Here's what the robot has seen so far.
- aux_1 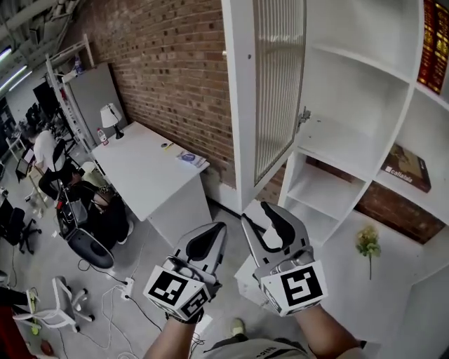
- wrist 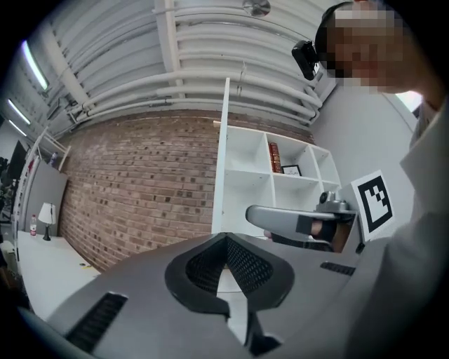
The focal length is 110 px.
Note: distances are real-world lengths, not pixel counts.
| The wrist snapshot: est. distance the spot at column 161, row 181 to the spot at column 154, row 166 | 16.0 centimeters |
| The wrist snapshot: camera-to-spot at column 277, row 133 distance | 110.8 centimeters |
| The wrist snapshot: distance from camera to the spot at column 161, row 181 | 78.1 centimeters |
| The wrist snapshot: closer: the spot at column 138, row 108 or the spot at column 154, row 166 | The spot at column 154, row 166 |
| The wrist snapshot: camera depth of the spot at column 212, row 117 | 109.7 centimeters |
